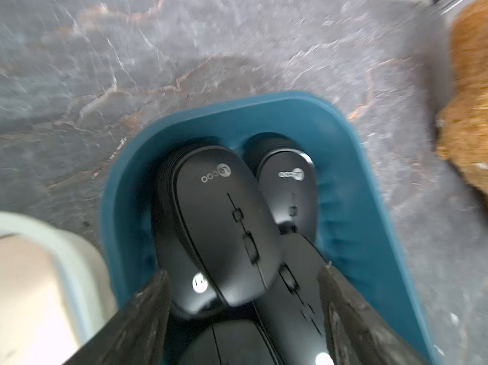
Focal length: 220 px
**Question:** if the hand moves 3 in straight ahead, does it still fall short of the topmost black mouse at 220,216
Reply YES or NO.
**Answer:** NO

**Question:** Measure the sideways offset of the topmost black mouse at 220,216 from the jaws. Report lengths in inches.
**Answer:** left by 0.6 in

